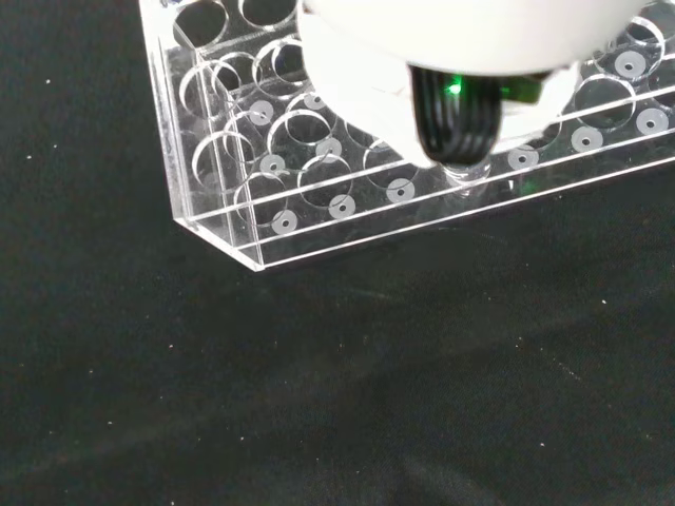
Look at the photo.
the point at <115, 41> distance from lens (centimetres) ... 29
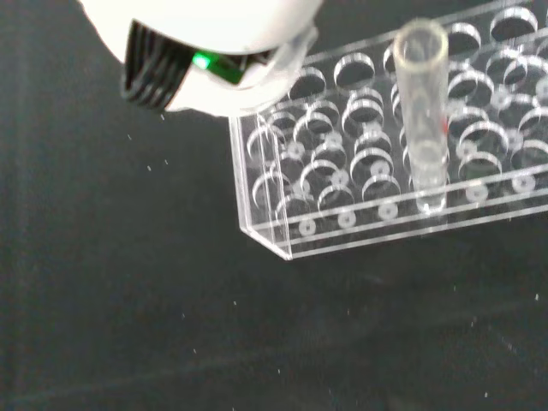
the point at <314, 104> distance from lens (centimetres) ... 32
